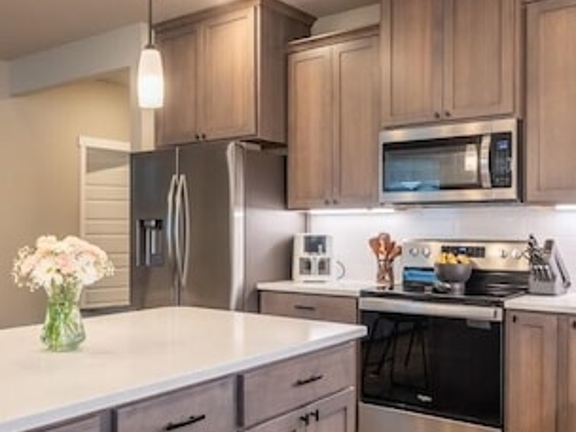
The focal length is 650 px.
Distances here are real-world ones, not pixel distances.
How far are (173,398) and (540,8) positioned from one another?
9.18 ft

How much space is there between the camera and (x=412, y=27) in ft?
12.2

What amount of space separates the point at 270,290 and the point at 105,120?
316cm

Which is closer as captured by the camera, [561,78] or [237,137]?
[561,78]

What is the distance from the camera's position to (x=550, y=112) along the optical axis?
11.1ft

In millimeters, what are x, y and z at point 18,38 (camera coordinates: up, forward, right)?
(1330, 4794, -2038)

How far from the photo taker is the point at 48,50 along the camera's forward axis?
5118 millimetres

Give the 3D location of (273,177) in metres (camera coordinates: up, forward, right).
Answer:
(0.25, 4.21, -0.10)

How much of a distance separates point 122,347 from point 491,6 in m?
2.64

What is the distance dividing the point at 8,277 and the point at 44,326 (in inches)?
150

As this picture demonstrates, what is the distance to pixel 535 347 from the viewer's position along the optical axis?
122 inches

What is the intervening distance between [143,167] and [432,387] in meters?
2.29

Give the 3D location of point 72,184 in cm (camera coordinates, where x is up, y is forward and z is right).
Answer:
(29, 585, -199)

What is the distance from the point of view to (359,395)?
11.9 feet

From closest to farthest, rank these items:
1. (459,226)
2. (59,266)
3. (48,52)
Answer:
(59,266), (459,226), (48,52)

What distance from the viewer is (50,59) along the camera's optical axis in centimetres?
511

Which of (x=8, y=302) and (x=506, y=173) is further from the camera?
(x=8, y=302)

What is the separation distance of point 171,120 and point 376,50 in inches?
57.3

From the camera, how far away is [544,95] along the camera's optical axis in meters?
3.39

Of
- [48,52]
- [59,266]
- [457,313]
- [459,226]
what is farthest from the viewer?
[48,52]

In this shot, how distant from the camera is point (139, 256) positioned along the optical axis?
4247 mm

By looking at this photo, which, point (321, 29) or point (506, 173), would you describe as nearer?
point (506, 173)

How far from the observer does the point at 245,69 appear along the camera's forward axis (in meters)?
4.11
